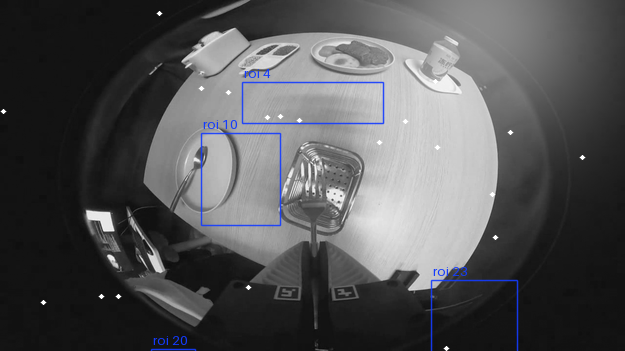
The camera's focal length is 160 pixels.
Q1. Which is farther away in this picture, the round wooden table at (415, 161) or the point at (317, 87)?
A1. point at (317, 87)

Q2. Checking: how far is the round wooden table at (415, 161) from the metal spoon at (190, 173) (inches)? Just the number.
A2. 18.6

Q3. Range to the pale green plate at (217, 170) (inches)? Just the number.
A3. 11.3

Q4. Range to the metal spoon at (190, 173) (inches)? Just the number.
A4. 11.7

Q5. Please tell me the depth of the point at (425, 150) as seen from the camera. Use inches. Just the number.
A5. 9.0

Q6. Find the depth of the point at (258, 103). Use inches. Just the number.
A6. 11.3

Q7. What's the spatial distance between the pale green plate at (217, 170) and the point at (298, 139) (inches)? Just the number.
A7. 7.3

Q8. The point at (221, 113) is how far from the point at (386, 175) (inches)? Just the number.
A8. 15.4

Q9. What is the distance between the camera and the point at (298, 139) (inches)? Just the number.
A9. 10.5

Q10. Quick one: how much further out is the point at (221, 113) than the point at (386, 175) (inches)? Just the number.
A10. 2.6

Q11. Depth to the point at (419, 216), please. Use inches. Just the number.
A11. 8.8

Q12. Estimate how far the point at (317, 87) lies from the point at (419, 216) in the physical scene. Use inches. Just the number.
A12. 13.3

